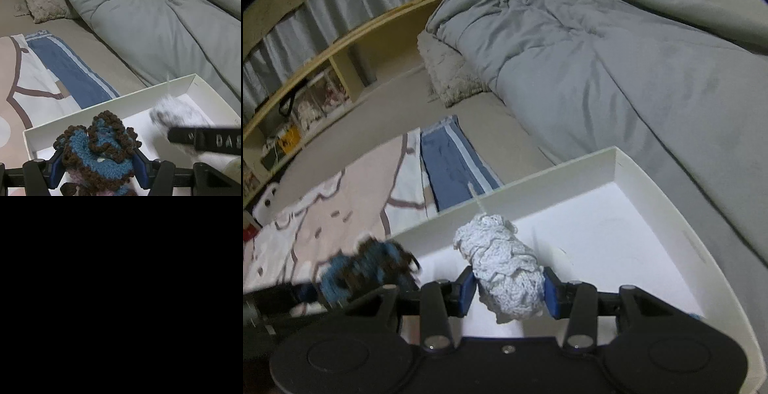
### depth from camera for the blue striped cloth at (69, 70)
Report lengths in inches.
13.7 inches.

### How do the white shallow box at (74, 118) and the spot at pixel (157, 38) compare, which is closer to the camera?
The white shallow box at (74, 118).

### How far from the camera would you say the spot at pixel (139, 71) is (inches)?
15.9 inches.

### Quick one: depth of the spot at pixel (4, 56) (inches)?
12.8 inches.

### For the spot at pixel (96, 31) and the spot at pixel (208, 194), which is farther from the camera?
The spot at pixel (96, 31).

